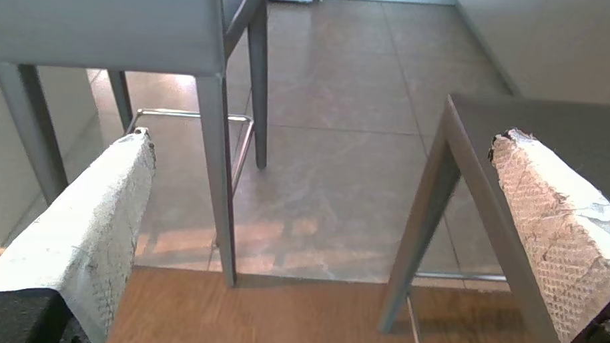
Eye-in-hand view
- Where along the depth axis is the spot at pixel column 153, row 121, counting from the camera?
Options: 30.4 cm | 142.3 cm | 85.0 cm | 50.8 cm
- 142.3 cm
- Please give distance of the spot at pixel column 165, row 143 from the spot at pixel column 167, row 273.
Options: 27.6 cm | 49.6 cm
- 49.6 cm
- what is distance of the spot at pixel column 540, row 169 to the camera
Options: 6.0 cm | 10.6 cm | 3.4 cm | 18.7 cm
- 10.6 cm
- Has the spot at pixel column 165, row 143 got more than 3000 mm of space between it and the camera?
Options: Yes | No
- No
